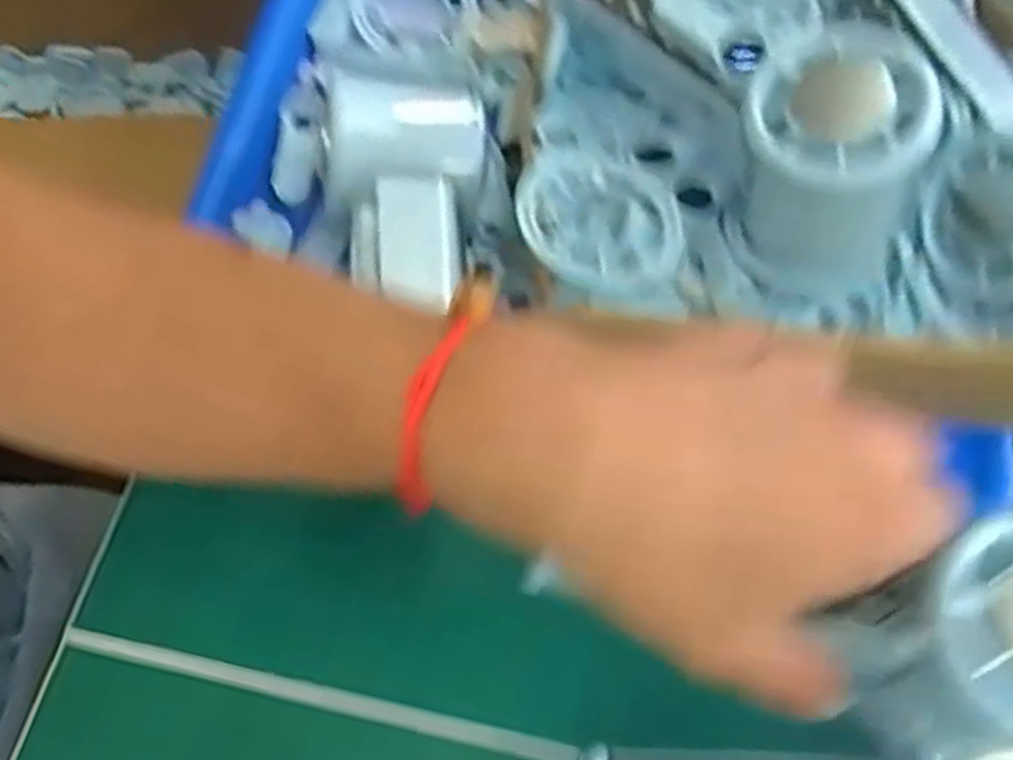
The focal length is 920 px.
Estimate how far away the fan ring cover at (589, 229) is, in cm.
31.7
